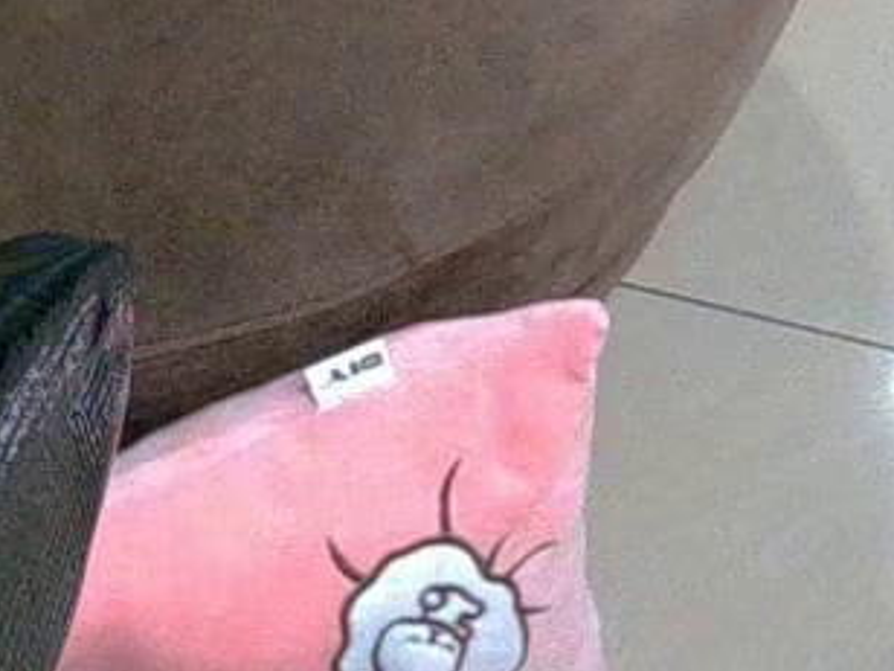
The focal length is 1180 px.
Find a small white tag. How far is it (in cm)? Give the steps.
Location: (361, 370)
Opposite edges: (310, 392), (388, 360)
Size in the image = √((388 - 310)² + (392 - 360)²) = 84 px
Real size ≈ 2.9 cm
Distance from the camera = focal length × real size / size in the image = 1180 × 2.9 / 84 = 40.7 cm
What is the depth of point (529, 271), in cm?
49.6
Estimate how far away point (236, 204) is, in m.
0.406
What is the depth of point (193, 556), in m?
0.390
